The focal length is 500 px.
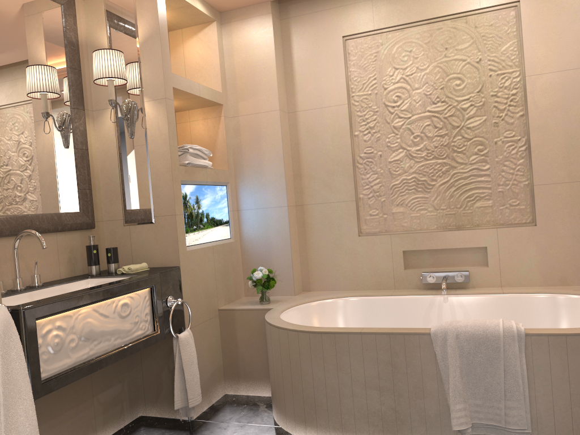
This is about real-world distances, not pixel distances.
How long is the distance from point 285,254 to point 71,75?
1664 mm

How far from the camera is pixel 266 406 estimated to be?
2866 mm

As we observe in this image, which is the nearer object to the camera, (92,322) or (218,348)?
(92,322)

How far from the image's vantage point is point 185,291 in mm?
2787

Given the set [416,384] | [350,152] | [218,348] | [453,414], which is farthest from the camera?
[350,152]

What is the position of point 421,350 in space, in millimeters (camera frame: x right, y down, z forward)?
(572, 579, 2181)

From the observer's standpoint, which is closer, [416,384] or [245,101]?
[416,384]

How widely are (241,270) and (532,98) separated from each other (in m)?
2.12

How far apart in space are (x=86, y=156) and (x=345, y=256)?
5.63 ft

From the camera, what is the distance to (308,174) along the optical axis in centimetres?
343

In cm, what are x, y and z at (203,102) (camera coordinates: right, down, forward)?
(-57, -75, 327)

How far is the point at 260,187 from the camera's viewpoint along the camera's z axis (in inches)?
134

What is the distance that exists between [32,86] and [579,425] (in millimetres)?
2880

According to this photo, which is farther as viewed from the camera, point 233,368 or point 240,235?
point 240,235

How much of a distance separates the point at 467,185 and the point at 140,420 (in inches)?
93.5

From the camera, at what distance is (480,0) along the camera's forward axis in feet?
9.88

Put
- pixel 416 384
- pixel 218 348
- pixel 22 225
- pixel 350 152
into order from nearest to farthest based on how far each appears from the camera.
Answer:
pixel 416 384 < pixel 22 225 < pixel 218 348 < pixel 350 152

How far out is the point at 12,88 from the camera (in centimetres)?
238

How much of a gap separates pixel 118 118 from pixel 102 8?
0.63 meters

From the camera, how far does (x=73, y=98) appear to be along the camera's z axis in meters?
2.73

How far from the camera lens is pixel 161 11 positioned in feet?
9.06

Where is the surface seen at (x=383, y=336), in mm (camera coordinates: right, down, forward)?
(415, 529, 2237)

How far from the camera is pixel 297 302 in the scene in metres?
3.10
